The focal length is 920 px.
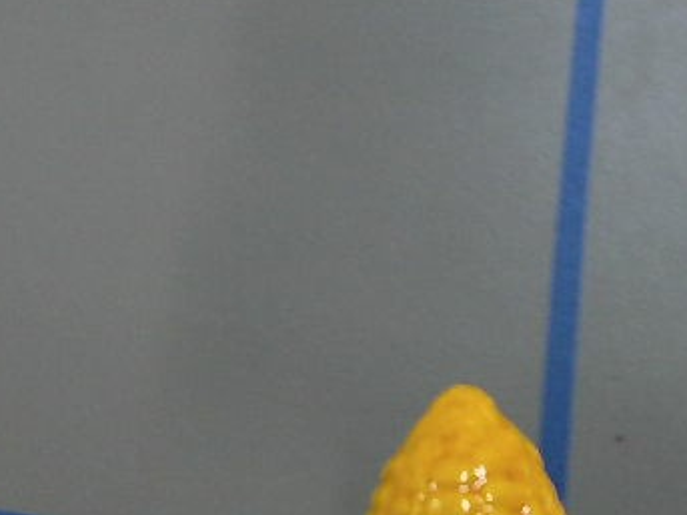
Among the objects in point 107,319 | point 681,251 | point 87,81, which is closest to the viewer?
point 681,251

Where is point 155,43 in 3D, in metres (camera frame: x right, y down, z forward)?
(-0.073, -0.083, 0.368)

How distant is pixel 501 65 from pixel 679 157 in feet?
0.243

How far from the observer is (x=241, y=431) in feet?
1.058

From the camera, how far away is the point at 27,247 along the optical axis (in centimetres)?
35.2

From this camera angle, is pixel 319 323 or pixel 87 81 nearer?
pixel 319 323

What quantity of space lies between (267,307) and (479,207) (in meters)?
0.085

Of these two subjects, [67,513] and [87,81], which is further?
[87,81]

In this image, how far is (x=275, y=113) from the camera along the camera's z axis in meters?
0.354

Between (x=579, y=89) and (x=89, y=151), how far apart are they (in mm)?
186

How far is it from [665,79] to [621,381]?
0.374ft

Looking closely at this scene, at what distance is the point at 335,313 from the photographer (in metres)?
0.330

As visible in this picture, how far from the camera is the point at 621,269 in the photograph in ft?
1.048

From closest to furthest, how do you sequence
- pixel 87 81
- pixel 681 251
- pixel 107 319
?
pixel 681 251, pixel 107 319, pixel 87 81

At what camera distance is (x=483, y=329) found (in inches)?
12.61

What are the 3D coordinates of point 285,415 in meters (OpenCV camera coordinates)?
(-0.020, 0.055, 0.322)

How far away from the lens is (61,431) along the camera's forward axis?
13.03 inches

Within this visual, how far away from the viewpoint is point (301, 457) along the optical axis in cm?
31.7

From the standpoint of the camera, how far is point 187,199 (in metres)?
0.350

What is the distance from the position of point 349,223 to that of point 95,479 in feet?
0.417

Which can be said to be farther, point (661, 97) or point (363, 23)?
point (363, 23)

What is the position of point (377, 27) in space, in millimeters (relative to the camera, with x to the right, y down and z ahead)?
(13, -89, 359)
